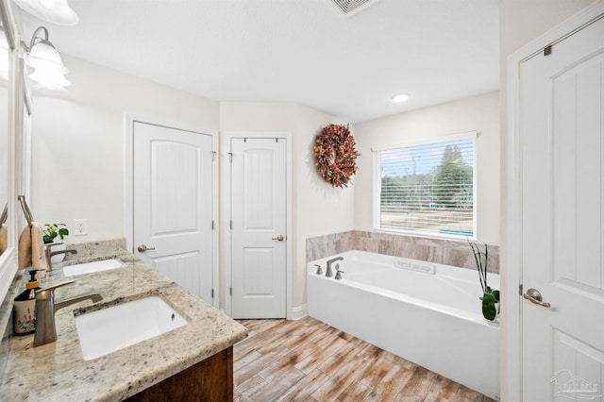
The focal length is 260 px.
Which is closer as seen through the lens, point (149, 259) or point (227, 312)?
point (149, 259)

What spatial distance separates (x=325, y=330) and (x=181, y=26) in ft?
9.12

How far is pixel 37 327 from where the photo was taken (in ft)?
2.57

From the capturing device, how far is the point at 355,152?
3357mm

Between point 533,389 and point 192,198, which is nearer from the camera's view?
point 533,389

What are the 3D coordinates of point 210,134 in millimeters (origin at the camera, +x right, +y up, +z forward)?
(-973, 711, 2746)

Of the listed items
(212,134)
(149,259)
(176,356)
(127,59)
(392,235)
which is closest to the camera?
(176,356)

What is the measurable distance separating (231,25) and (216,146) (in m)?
1.39

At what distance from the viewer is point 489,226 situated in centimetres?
260

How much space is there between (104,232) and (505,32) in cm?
298

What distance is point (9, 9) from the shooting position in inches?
34.1

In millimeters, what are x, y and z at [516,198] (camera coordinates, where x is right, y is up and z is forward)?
(1056, 12, 1265)

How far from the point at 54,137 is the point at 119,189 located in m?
0.54

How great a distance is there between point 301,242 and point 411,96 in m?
1.95

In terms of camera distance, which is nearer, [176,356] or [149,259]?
[176,356]

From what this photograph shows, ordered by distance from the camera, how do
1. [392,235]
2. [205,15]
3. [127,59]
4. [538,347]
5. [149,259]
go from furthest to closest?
[392,235] > [149,259] > [127,59] > [205,15] > [538,347]

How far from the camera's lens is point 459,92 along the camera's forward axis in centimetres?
257

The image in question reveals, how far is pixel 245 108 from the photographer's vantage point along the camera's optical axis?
2.85 metres

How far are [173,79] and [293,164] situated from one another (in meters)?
1.38

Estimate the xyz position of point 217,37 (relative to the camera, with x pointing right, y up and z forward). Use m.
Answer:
(-0.56, 1.09, 1.71)

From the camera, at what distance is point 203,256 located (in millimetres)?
2701

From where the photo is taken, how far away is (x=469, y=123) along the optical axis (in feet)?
8.91

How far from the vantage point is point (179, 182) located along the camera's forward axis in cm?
252
